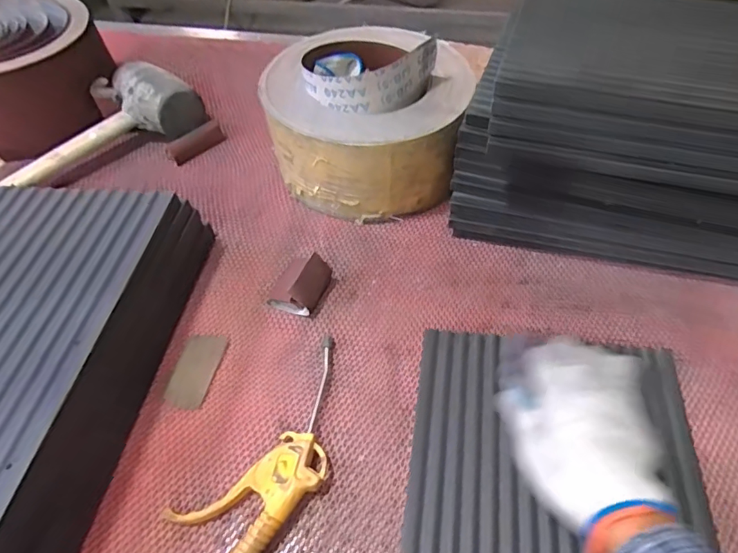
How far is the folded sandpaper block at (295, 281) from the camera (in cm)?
51.5
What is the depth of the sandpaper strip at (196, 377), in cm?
47.6
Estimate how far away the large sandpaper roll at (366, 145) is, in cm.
60.9
